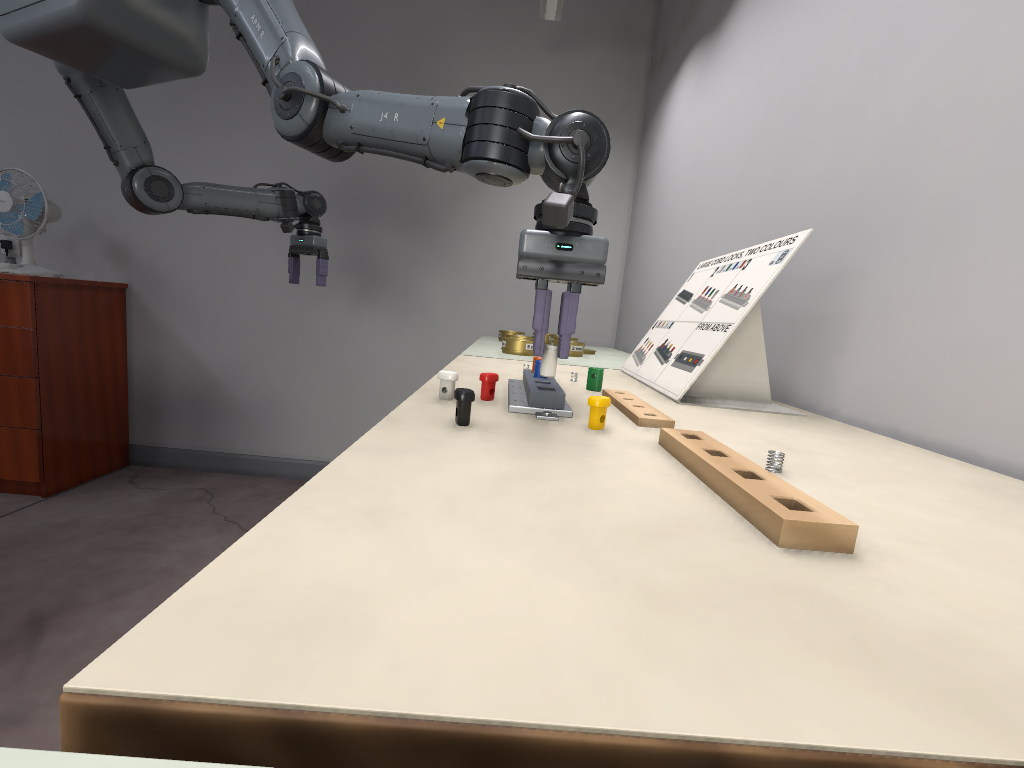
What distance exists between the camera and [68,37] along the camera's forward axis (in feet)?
2.322

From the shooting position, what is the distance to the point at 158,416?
224.8 cm

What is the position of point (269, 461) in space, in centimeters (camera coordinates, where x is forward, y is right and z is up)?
(227.0, -116.7, -37.3)

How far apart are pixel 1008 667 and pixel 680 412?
46.7 centimetres

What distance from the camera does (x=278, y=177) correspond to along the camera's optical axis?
209.5cm

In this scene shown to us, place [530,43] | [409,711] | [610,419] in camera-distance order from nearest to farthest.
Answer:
1. [409,711]
2. [610,419]
3. [530,43]

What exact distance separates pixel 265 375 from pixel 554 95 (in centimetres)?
182.3

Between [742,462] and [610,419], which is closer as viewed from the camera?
[742,462]

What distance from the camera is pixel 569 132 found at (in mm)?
470

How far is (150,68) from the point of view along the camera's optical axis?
785 mm

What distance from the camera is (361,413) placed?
2254 millimetres

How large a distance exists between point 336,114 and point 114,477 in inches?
91.29

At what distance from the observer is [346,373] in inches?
87.61

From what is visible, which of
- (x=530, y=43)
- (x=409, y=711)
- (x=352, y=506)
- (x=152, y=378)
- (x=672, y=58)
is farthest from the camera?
(x=152, y=378)

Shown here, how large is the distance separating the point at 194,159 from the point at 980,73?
255.6 cm

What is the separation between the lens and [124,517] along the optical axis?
5.800ft

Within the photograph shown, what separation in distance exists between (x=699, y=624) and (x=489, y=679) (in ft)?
0.277

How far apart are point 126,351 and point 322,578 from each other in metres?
2.649

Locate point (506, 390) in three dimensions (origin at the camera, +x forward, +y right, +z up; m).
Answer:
(0.670, -0.008, -0.009)

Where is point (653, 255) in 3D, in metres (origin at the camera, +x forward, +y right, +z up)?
(1.734, 0.520, 0.472)

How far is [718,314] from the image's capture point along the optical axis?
766 millimetres

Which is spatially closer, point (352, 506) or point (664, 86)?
point (352, 506)

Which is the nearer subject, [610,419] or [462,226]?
[610,419]
